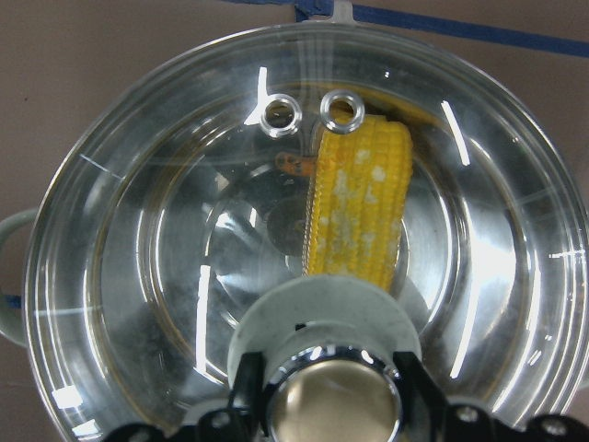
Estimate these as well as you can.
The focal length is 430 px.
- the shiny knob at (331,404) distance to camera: 13 centimeters
